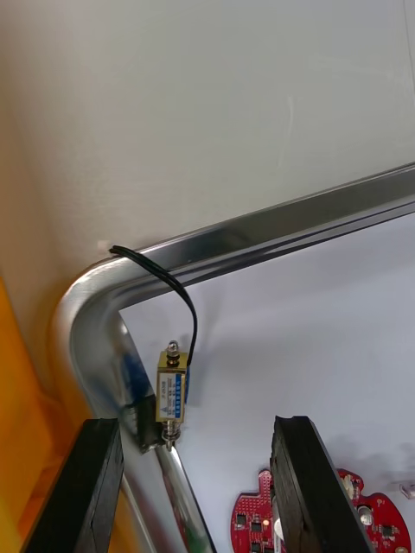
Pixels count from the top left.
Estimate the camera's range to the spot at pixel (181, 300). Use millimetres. That's 162 mm.
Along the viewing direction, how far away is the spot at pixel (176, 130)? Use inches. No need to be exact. The spot at pixel (176, 130) sits about 6 in away.
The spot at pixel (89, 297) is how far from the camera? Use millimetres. Its depth is about 135 mm.
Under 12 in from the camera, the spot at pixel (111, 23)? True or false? true
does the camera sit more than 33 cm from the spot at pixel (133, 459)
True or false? false
